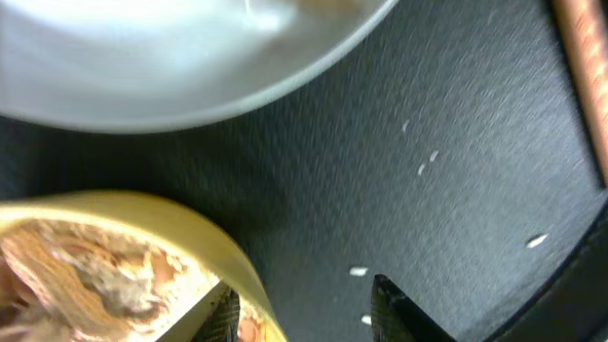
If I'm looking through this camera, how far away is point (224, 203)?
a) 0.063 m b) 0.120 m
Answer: b
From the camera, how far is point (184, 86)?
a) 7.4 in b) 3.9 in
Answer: b
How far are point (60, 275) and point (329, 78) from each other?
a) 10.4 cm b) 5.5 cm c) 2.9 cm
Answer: a
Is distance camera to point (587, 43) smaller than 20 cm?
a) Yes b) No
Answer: a
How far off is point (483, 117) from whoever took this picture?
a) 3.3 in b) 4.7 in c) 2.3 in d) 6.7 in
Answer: b
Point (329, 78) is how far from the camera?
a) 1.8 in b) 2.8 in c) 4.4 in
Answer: c
